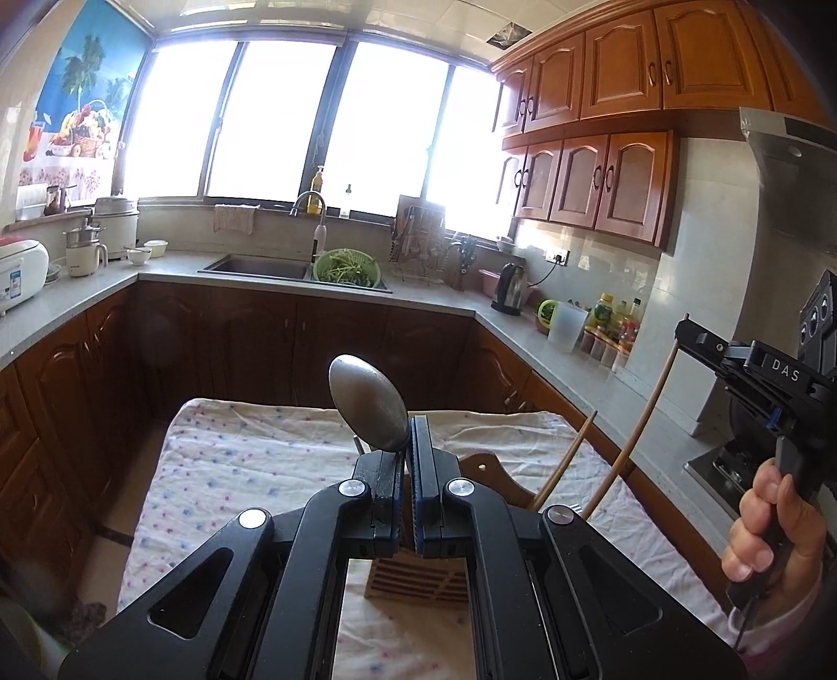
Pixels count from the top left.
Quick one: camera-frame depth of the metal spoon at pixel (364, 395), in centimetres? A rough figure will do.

10 centimetres.

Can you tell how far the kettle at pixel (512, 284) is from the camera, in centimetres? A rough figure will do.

Looks like 138 centimetres.

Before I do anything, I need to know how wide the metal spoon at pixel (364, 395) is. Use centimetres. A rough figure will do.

About 2 centimetres.

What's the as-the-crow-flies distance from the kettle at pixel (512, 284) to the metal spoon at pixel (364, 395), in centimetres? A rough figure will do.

Best guess: 140 centimetres.

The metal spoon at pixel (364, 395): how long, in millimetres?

I make the metal spoon at pixel (364, 395) about 37 millimetres.

